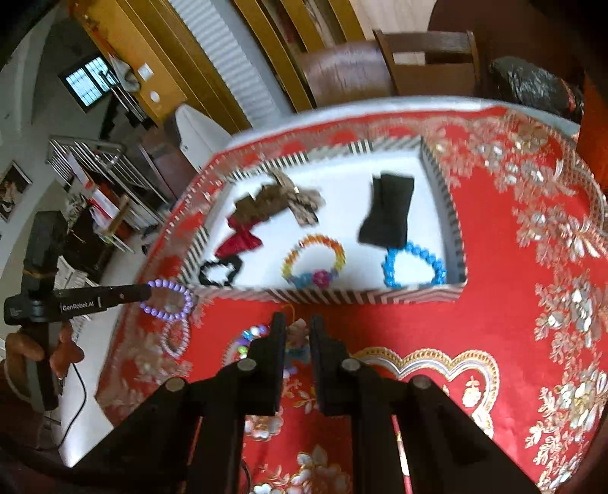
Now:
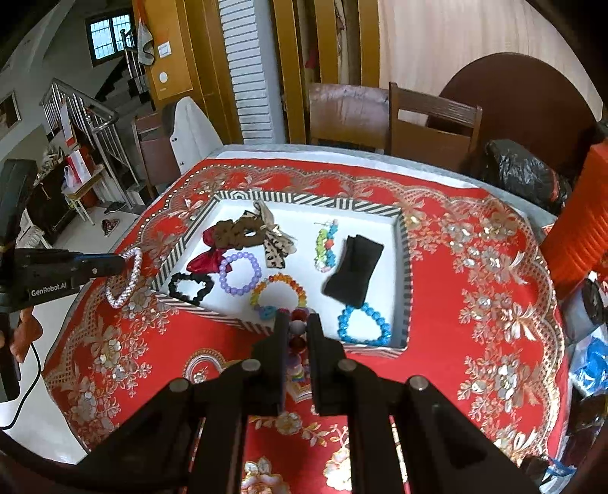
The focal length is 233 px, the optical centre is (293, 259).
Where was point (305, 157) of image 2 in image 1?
[312, 120]
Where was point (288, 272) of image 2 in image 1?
[320, 229]
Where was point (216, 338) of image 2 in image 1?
[252, 318]
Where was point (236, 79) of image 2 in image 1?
[226, 75]
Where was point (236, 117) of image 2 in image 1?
[239, 110]
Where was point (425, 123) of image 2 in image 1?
[425, 61]
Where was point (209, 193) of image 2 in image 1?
[225, 181]
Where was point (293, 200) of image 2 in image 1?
[308, 160]
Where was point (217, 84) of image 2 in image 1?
[210, 86]
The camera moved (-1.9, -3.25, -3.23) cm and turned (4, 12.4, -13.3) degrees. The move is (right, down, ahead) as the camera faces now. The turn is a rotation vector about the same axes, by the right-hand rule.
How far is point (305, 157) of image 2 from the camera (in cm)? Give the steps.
Same point in image 1: (312, 120)
Lens distortion: too large to triangulate
Estimated depth: about 54.3 cm
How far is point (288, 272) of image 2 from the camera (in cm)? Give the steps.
Same point in image 1: (320, 229)
Lens distortion: small
With the camera's turn undone = (320, 229) rotated by (-4, -12.4, 13.3) degrees = (274, 247)
Parallax in y = 247 - 272 = -25 px
Pixels from centre = 247 - 259 = -12 px
Depth = (focal length * move down - pixels from centre * move ahead) / parallax = (233 * (-3.25) - (-12) * (-3.23)) / (-25) = (-757.25 - 38.76) / (-25) = -796.01 / (-25) = 31.8 cm
